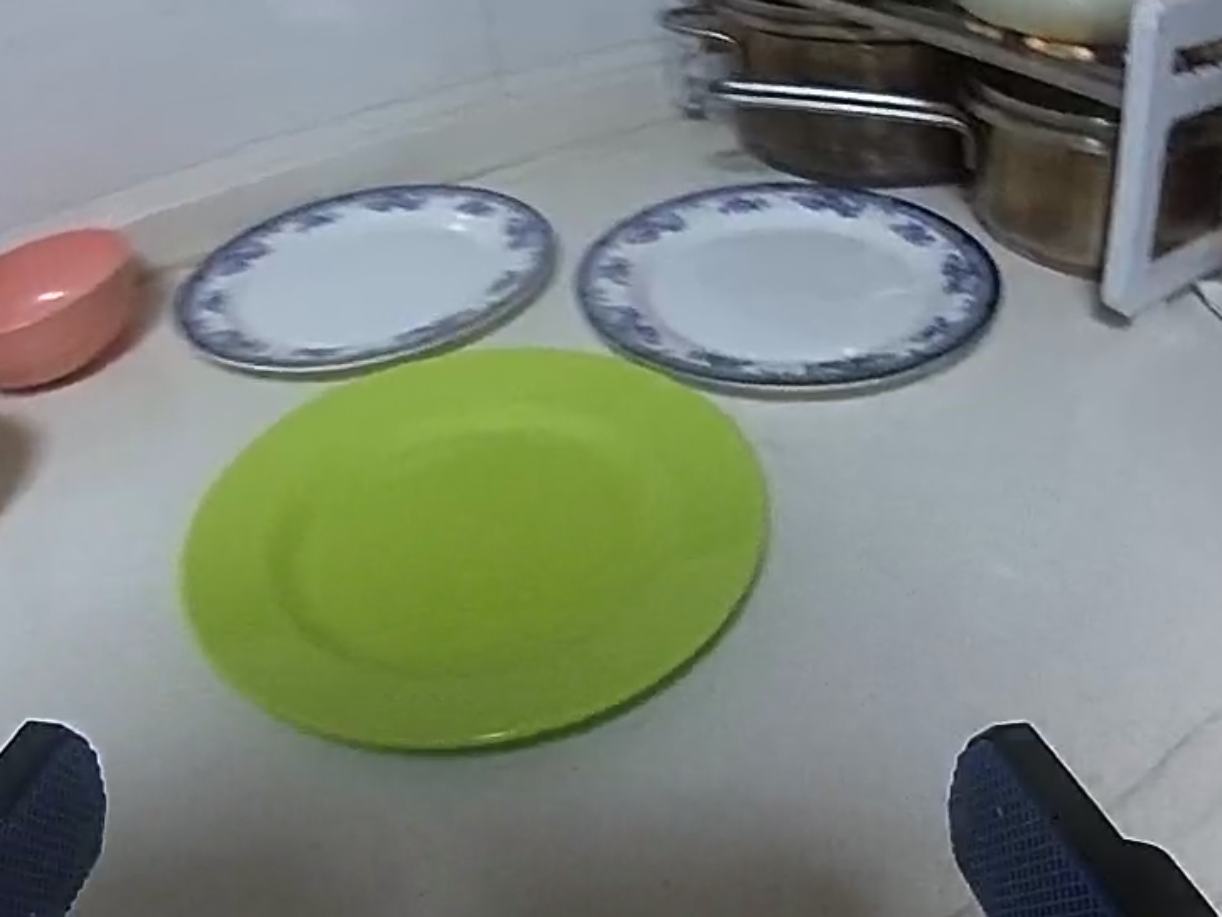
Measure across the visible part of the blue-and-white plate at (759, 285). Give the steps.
True size ≈ 21.8 cm
Opposite edges: (577, 287), (1000, 287)
Size in the image = 1000 − 577 = 423 px
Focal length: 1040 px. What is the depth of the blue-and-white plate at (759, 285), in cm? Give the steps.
Distance = focal length × true size / size in the image = 1040 × 21.8 / 423 = 53.6 cm
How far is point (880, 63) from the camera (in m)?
0.567
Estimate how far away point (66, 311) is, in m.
0.507
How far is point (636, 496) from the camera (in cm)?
39.4
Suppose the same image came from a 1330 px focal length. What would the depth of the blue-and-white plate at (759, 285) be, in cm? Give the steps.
Distance = focal length × true size / size in the image = 1330 × 21.8 / 423 = 68.5 cm
